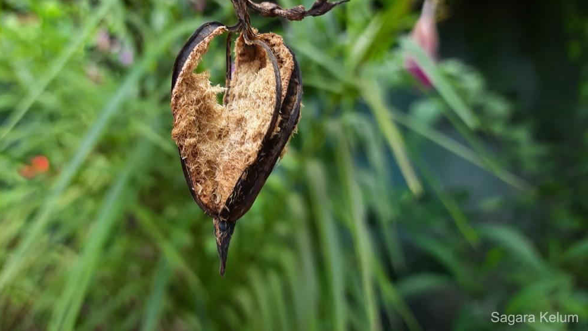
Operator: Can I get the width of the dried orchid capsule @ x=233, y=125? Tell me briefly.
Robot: Just about 2.4 centimeters.
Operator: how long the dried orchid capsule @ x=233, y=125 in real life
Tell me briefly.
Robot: close to 4.7 centimeters
